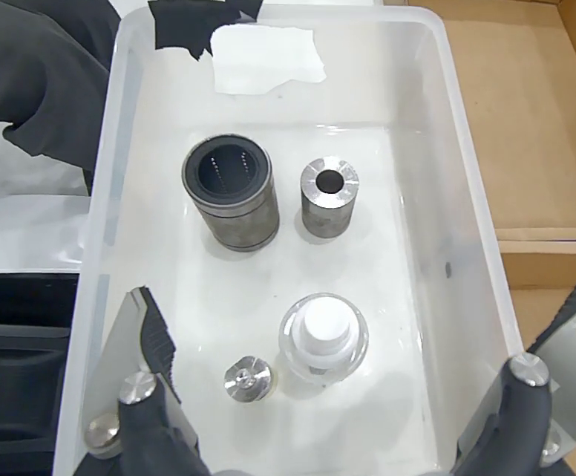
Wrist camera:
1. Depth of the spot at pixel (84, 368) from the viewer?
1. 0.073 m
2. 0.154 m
2
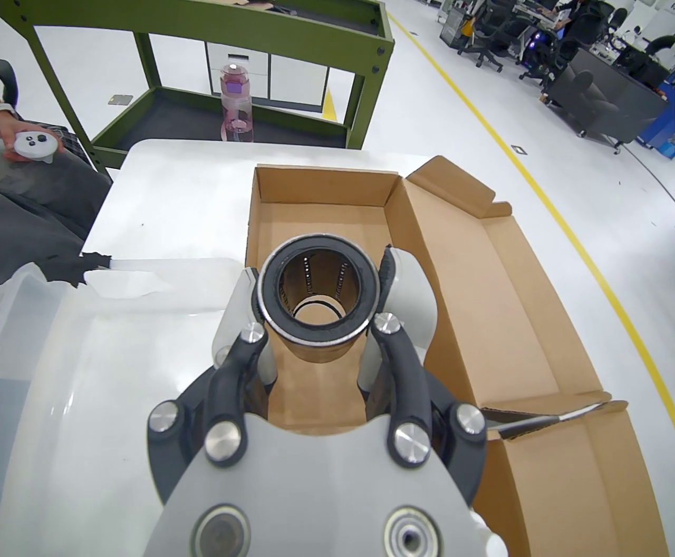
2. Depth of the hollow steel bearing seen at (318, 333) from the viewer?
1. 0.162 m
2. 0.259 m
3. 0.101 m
3
